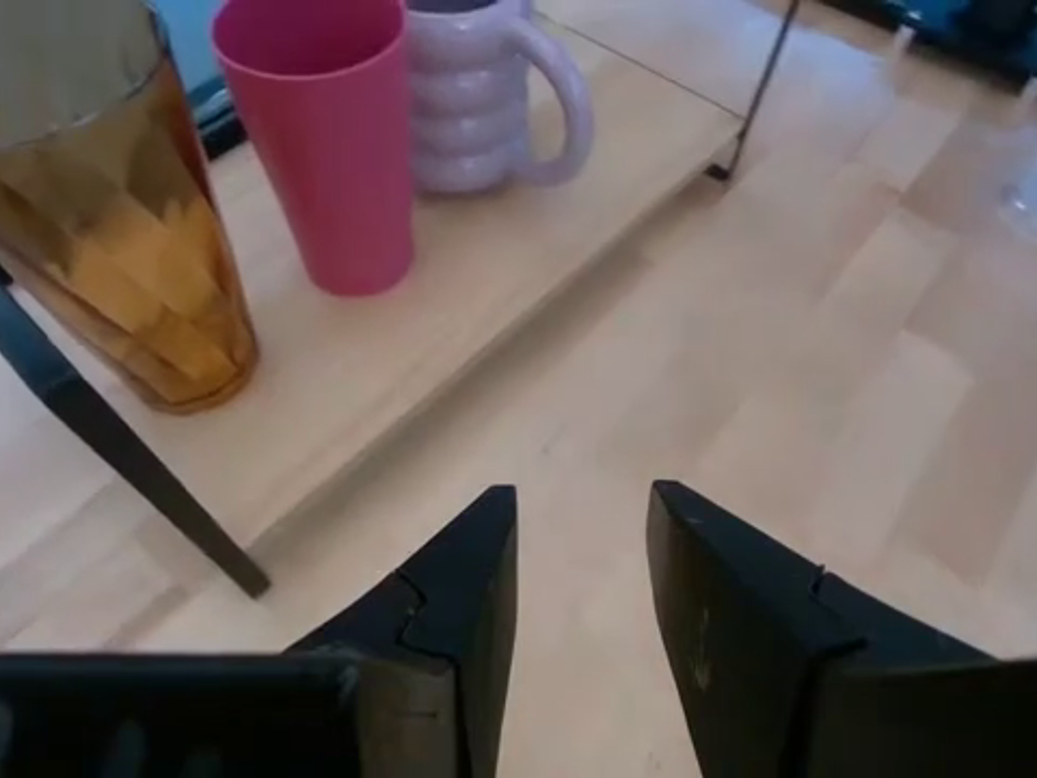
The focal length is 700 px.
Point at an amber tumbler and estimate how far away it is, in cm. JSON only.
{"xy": [18, 104], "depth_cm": 23.5}
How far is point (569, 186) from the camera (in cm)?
41.6
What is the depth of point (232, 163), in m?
0.477
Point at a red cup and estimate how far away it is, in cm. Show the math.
Position in the image: (312, 52)
Opposite edges: (254, 149), (410, 144)
Size in pixels = √((410 - 254)² + (149 - 144)²) = 156 px
Real size ≈ 6.4 cm
Depth = focal length × real size / size in pixels = 700 × 6.4 / 156 = 28.7 cm
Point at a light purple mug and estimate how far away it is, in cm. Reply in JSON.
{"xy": [476, 39], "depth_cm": 31.8}
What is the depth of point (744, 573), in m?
0.074
